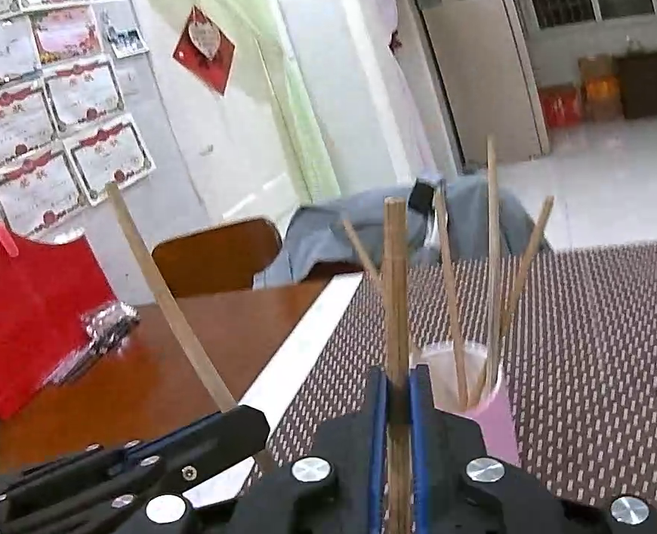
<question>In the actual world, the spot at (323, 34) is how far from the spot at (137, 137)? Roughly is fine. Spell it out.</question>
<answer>One hundred twenty-one centimetres</answer>
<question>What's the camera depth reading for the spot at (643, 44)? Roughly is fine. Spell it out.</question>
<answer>Three hundred thirty-one centimetres</answer>
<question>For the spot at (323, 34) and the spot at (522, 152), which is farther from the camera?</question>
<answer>The spot at (522, 152)</answer>
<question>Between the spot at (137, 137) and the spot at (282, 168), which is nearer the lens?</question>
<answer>The spot at (137, 137)</answer>
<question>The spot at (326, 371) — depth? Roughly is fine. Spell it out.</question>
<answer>Fifty-three centimetres</answer>
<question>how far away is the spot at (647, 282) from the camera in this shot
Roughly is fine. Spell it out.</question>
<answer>Forty-four centimetres</answer>
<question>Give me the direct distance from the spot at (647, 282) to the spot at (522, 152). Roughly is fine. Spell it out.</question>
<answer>Three hundred twenty-five centimetres</answer>
